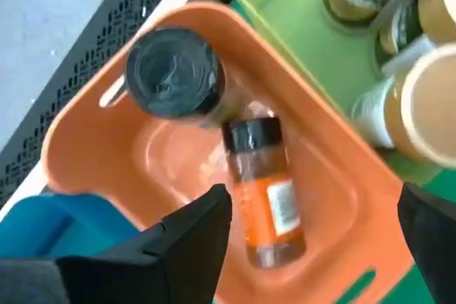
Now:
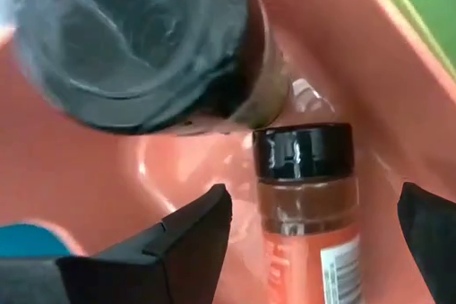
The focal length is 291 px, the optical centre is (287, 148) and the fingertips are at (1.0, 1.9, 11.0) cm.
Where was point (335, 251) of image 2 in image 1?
[275, 188]
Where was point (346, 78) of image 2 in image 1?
[274, 91]
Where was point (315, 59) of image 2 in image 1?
[257, 82]
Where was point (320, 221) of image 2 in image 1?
[265, 171]
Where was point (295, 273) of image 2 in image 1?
[254, 204]
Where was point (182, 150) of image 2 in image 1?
[176, 139]
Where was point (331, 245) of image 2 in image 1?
[273, 184]
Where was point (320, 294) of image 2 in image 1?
[269, 214]
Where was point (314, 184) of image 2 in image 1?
[259, 150]
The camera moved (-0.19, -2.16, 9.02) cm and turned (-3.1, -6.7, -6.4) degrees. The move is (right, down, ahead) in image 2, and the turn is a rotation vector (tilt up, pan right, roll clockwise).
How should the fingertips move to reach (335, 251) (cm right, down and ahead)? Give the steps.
Same point in image 1: (275, 188)
Lens distortion: small
Corrected for the turn = (275, 188) rotated by (3.1, 6.7, 6.4) degrees = (305, 172)
Disparity in y = 172 - 251 = -79 px
Pixels from centre = 172 - 148 = 24 px
Depth = (focal length * move down - pixels from centre * move ahead) / disparity = (291 * (-2.16) - 24 * 9.02) / (-79) = (-628.56 - 216.48) / (-79) = -845.04 / (-79) = 10.7 cm
Right of the camera = (x - centre x) * depth / focal length = (335 - 287) * 10.7 / 291 = 1.8 cm
Down from the camera = (y - centre y) * depth / focal length = (251 - 148) * 10.7 / 291 = 3.8 cm
Offset = (right, down, depth) - fingertips = (1.8, 3.8, 10.7) - (1.0, 1.9, 11.0) = (0.8, 1.9, -0.3) cm
If I closed now, would that point be between the fingertips? maybe
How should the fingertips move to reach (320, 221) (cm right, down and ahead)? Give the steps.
Same point in image 1: (265, 171)
Lens distortion: small
Corrected for the turn = (265, 171) rotated by (3.1, 6.7, 6.4) degrees = (297, 155)
Disparity in y = 155 - 221 = -66 px
Pixels from centre = 155 - 148 = 7 px
Depth = (focal length * move down - pixels from centre * move ahead) / disparity = (291 * (-2.16) - 7 * 9.02) / (-66) = (-628.56 - 63.14) / (-66) = -691.7 / (-66) = 10.5 cm
Right of the camera = (x - centre x) * depth / focal length = (320 - 287) * 10.5 / 291 = 1.2 cm
Down from the camera = (y - centre y) * depth / focal length = (221 - 148) * 10.5 / 291 = 2.6 cm
Offset = (right, down, depth) - fingertips = (1.2, 2.6, 10.5) - (1.0, 1.9, 11.0) = (0.2, 0.7, -0.5) cm
If I closed now, would that point be between the fingertips? yes
